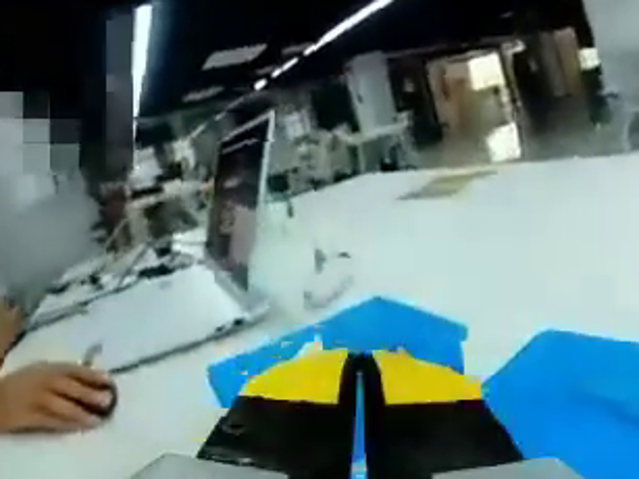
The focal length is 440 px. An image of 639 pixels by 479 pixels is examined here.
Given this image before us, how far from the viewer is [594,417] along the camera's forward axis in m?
0.210

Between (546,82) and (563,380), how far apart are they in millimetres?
4371

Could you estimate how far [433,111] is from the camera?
426.1 cm

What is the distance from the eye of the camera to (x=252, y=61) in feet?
15.303

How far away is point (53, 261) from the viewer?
1.786 meters

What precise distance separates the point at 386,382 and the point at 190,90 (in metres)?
5.059

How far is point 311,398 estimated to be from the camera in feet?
0.302

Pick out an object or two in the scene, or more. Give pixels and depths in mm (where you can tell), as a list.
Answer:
- laptop (227, 246)
- bins (598, 409): 210 mm

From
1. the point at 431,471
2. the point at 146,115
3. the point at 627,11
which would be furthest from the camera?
the point at 146,115

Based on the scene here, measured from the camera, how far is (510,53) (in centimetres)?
376.0

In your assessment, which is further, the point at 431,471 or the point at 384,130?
the point at 384,130

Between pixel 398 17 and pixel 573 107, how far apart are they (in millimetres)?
2032

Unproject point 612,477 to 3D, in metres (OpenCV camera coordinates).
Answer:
(0.144, 0.137, 0.168)

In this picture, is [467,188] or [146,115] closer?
[467,188]

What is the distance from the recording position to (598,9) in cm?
302.9

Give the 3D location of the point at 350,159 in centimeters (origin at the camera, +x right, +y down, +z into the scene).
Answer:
(34.0, -87.3, 472.9)

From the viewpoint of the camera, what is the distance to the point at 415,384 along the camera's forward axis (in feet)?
0.322

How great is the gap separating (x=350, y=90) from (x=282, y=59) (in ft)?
2.870
